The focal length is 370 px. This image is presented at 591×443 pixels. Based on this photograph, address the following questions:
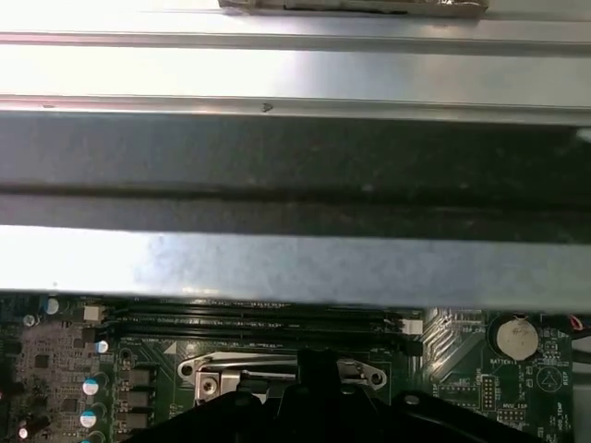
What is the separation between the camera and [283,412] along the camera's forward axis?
0.10m

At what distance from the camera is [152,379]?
18.0 centimetres

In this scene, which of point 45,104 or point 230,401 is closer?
point 230,401

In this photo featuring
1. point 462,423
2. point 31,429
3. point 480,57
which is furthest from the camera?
point 480,57

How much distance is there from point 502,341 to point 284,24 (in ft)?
0.69

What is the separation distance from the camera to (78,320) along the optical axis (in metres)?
0.18

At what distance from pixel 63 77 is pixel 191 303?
162mm

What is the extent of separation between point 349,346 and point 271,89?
151 millimetres

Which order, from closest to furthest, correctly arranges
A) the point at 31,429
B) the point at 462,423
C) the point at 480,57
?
the point at 462,423 → the point at 31,429 → the point at 480,57

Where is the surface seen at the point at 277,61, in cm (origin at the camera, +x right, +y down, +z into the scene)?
(-0.9, -9.8, 21.8)

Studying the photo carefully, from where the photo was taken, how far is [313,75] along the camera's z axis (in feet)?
0.71

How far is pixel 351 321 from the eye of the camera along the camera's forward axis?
0.17m

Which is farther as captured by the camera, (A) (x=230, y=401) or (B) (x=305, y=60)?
(B) (x=305, y=60)

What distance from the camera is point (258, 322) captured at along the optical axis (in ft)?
0.60

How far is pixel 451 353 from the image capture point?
18.0 centimetres

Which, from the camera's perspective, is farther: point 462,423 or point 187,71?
point 187,71

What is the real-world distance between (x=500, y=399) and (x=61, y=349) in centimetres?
22.0

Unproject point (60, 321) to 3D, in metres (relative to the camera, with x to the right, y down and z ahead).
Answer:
(-0.119, 0.049, 0.185)

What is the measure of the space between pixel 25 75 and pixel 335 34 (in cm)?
19.0

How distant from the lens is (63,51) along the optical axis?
0.22m

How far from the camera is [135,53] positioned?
0.22m

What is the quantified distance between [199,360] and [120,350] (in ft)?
0.13

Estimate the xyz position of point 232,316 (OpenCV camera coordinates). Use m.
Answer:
(-0.030, 0.045, 0.182)
